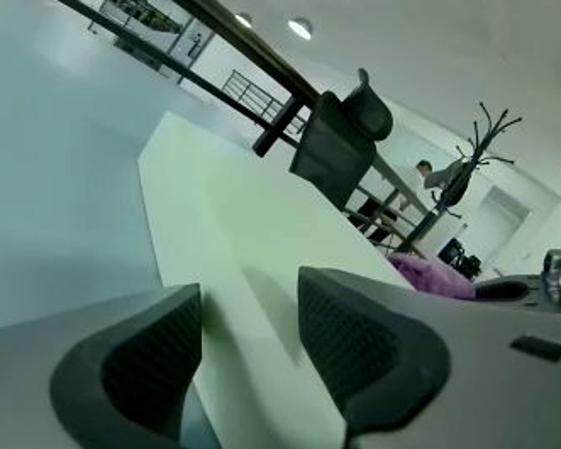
Input: Do you think point (490,82) or point (21,117) is closer to the camera?
Output: point (21,117)
Input: Given point (353,177) and point (226,73), return the one farther from the camera.
Output: point (226,73)
Input: Point (446,83) is less than 4 feet from camera, true?
Output: no
